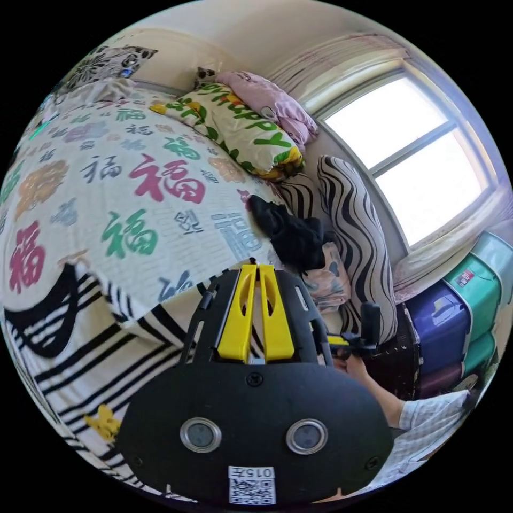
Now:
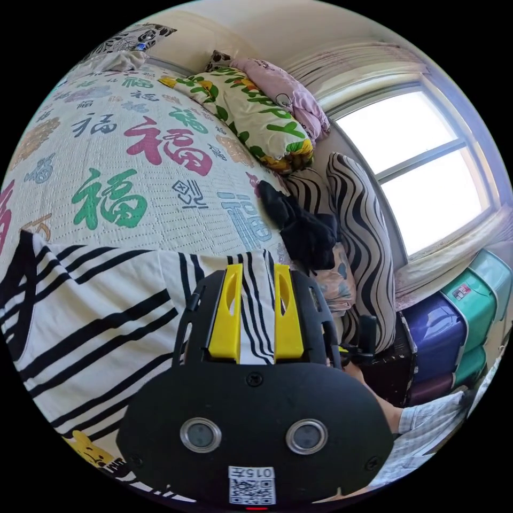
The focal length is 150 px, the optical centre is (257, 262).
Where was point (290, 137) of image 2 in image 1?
[277, 149]
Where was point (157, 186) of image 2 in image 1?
[163, 220]
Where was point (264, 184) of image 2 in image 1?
[254, 198]
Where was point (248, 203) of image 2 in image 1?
[239, 220]
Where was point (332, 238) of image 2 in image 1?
[318, 240]
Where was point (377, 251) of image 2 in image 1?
[368, 247]
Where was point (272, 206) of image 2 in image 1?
[261, 218]
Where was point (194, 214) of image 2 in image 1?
[193, 237]
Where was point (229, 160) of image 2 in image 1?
[221, 181]
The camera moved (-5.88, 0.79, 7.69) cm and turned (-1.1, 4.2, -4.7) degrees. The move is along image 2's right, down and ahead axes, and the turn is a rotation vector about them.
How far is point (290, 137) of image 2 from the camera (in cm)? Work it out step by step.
Same point in image 1: (277, 149)
Lens distortion: too large to triangulate
Estimated depth ~ 57.3 cm
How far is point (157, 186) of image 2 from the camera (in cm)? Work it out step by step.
Same point in image 1: (163, 220)
Lens distortion: too large to triangulate
Estimated depth ~ 20.0 cm
